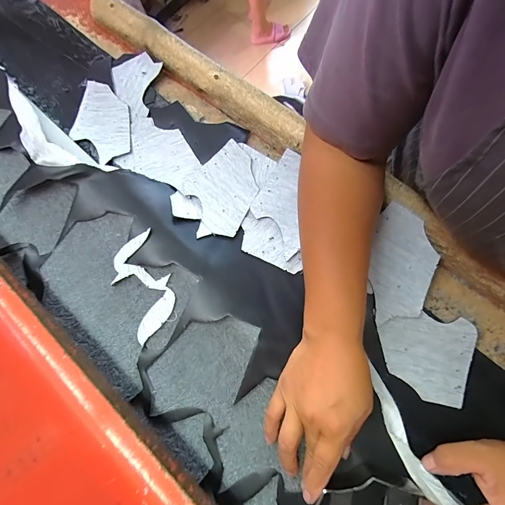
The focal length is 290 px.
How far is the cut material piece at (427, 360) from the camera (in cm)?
34.3
